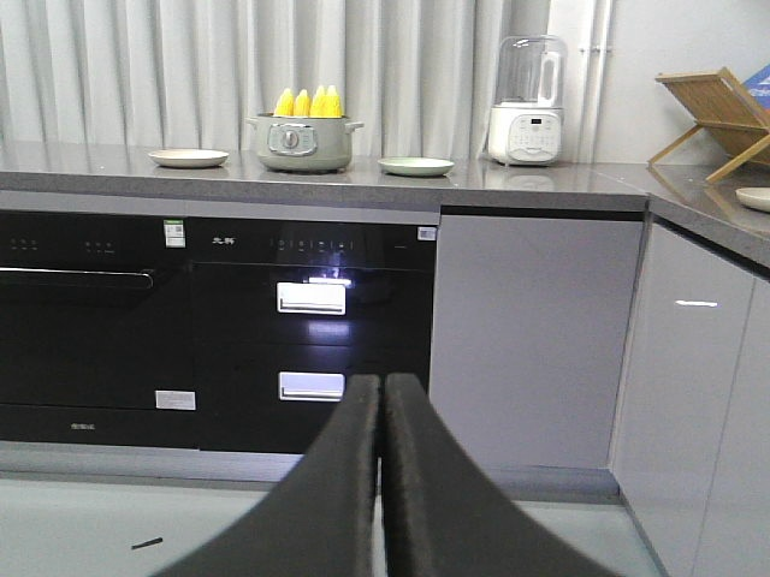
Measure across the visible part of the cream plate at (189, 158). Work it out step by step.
Actual size ≈ 17.6 cm
Endpoints: (152, 158), (225, 158)
Apparent size = 225 − 152 = 73 px
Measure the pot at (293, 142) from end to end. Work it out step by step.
Actual size ≈ 23.3 cm
Endpoints: (257, 141), (350, 145)
Apparent size = √((350 − 257)² + (145 − 141)²) = 93 px
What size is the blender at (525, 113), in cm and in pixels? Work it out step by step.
Actual size ≈ 36.0 cm
Endpoints: (523, 163), (530, 36)
Apparent size = √((530 − 523)² + (163 − 36)²) = 127 px
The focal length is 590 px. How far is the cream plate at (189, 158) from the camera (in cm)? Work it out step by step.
Distance from the camera = focal length × actual size ÷ apparent size = 590 × 17.6 ÷ 73 = 142.2 cm
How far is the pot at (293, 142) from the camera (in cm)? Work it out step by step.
Distance from the camera = focal length × actual size ÷ apparent size = 590 × 23.3 ÷ 93 = 147.8 cm
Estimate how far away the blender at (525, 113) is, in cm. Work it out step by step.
Distance from the camera = focal length × actual size ÷ apparent size = 590 × 36.0 ÷ 127 = 167.2 cm
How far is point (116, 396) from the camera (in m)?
1.520
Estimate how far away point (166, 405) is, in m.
1.527
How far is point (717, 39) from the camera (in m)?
1.811
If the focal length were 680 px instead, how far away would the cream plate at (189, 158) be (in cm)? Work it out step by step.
Distance from the camera = focal length × actual size ÷ apparent size = 680 × 17.6 ÷ 73 = 163.9 cm
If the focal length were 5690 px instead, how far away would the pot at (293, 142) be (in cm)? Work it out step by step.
Distance from the camera = focal length × actual size ÷ apparent size = 5690 × 23.3 ÷ 93 = 1425.6 cm
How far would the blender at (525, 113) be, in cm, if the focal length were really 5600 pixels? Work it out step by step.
Distance from the camera = focal length × actual size ÷ apparent size = 5600 × 36.0 ÷ 127 = 1587.4 cm
